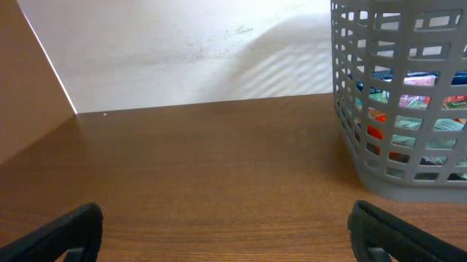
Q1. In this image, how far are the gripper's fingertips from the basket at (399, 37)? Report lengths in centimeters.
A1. 20.0 cm.

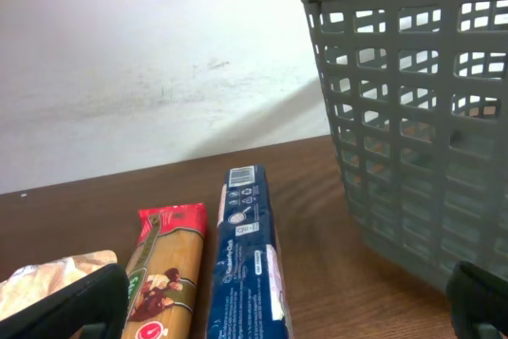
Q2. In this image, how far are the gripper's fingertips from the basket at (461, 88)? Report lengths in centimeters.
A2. 13.6 cm.

